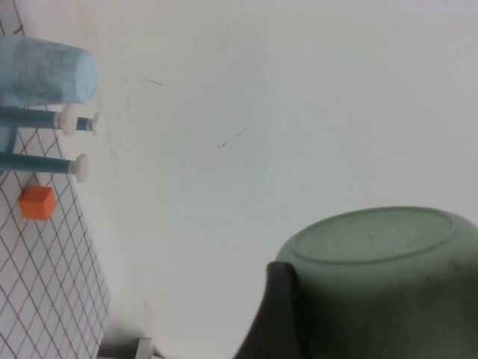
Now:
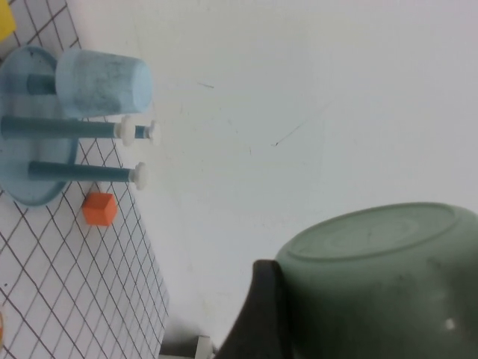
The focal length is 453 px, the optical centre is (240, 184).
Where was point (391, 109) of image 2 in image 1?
[332, 115]
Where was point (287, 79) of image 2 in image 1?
[234, 80]
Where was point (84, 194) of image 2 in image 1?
[22, 186]
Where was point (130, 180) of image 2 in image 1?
[70, 172]
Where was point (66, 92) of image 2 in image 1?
[6, 78]
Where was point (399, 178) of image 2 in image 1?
[339, 182]
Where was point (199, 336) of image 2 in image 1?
[139, 338]
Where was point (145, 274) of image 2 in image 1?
[85, 272]
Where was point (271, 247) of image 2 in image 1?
[215, 247]
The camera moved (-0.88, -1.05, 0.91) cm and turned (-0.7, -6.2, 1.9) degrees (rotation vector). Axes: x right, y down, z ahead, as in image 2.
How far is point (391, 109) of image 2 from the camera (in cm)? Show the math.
Same point in image 1: (332, 115)
Lens distortion: small
Corrected for the turn = (332, 115) rotated by (0.7, 6.2, -1.9) degrees = (382, 103)
Parallax in x = 382 - 391 = -9 px, too small to triangulate
Depth: about 65.4 cm
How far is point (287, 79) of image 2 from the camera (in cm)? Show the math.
Same point in image 1: (234, 80)
Lens distortion: small
Corrected for the turn = (234, 80) rotated by (0.7, 6.2, -1.9) degrees = (280, 73)
Parallax in x = 280 - 287 = -7 px, too small to triangulate
Depth: about 64.4 cm
